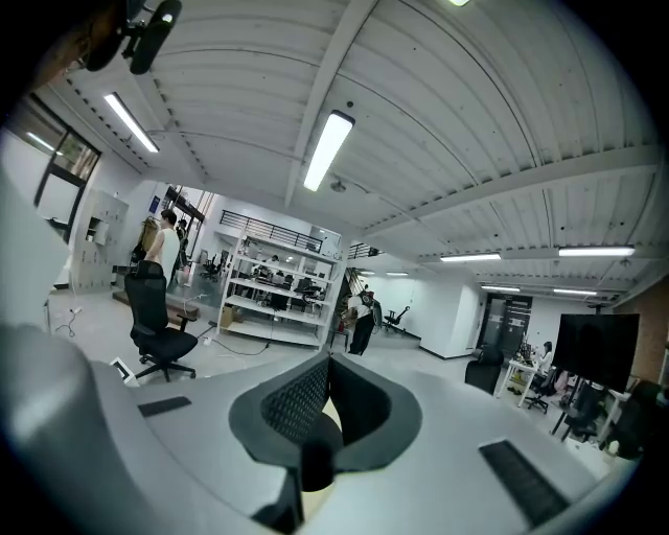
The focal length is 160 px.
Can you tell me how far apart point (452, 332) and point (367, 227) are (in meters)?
3.94

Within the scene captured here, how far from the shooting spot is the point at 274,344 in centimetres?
279.1

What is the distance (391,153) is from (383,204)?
110.8cm

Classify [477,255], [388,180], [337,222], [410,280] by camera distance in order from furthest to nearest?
[410,280]
[337,222]
[477,255]
[388,180]

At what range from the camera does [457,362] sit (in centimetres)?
377.7

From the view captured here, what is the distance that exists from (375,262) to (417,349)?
3.38 meters

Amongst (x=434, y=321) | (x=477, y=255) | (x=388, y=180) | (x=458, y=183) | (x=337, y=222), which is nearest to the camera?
(x=458, y=183)

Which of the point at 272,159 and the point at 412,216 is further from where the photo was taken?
the point at 412,216

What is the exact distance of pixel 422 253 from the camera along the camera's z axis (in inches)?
163.73

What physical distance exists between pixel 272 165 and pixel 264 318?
319.8 centimetres

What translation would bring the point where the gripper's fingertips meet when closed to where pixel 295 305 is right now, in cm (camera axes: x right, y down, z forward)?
(-84.6, 71.5, 368.8)

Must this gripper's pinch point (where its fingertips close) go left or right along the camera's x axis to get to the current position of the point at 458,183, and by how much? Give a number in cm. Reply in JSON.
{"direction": "right", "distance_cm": 158.1}

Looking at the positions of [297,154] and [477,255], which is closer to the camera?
[297,154]

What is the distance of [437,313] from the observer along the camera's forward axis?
442.9 centimetres

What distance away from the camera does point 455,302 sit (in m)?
4.01

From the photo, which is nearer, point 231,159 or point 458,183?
point 458,183

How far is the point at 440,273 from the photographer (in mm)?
4618

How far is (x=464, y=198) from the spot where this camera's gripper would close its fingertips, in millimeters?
2399

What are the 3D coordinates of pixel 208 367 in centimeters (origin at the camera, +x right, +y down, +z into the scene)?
(-153.0, 117.1, 153.8)

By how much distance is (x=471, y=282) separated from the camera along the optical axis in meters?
4.06

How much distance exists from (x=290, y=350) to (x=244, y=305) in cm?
117.0

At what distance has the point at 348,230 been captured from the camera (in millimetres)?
3721

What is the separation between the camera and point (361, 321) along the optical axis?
2805 mm

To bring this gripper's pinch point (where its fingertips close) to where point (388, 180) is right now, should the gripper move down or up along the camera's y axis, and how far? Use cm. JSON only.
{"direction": "up", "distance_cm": 134.7}

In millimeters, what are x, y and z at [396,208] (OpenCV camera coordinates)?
(1046, -1038, 2289)

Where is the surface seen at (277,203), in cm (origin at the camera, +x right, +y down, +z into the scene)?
(-114.8, -155.0, 320.1)

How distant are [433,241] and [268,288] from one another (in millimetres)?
3680
